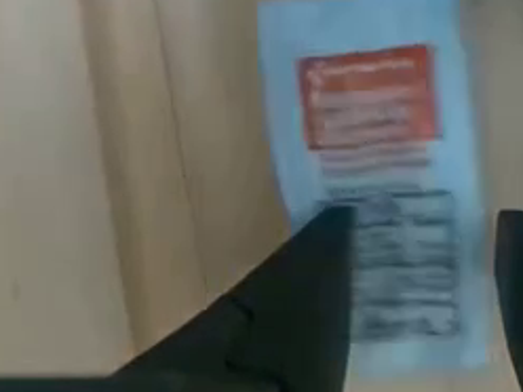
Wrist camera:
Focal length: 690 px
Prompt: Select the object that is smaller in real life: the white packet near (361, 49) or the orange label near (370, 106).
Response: The orange label

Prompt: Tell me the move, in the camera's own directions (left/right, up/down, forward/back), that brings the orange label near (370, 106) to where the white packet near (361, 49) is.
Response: Left: 0.1 cm, up: 0.9 cm, back: 0.1 cm

